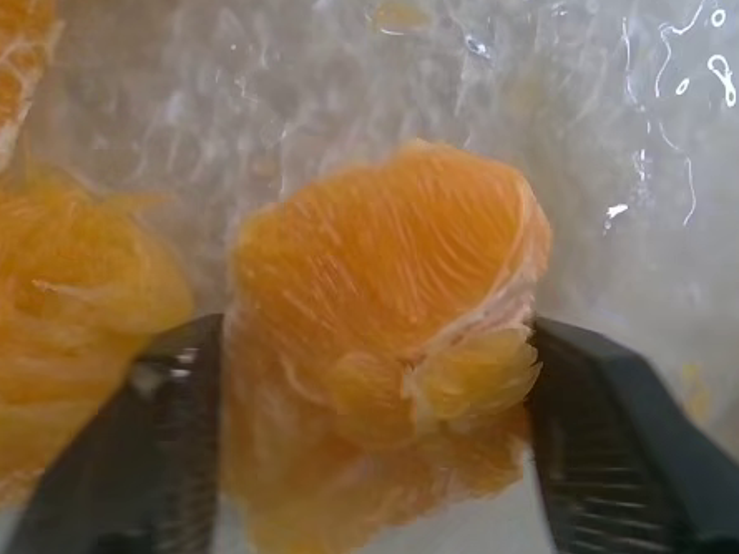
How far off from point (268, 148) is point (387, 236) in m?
0.03

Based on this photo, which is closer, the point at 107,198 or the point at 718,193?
the point at 107,198

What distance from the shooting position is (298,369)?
0.292 ft

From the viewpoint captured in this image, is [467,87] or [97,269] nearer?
[97,269]

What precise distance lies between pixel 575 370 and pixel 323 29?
61 mm

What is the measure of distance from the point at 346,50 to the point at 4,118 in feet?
0.16

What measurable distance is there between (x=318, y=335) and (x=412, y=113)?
3.9 centimetres

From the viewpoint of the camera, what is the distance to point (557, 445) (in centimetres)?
9.2

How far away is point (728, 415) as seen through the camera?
0.13 metres

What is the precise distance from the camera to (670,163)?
0.387 feet

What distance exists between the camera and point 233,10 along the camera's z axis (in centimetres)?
9.6

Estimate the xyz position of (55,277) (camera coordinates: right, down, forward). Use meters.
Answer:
(-0.041, 0.000, 0.081)

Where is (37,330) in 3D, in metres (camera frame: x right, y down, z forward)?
(-0.043, 0.007, 0.081)

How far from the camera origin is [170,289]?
9.0cm

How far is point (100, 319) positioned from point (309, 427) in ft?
0.10

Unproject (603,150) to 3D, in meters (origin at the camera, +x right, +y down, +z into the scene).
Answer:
(0.039, -0.021, 0.114)

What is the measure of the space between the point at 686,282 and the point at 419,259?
0.198 feet

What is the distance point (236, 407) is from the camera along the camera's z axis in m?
0.09

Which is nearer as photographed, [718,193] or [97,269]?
[97,269]

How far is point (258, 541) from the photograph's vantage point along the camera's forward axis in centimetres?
9.8

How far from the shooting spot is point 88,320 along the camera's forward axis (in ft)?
0.27
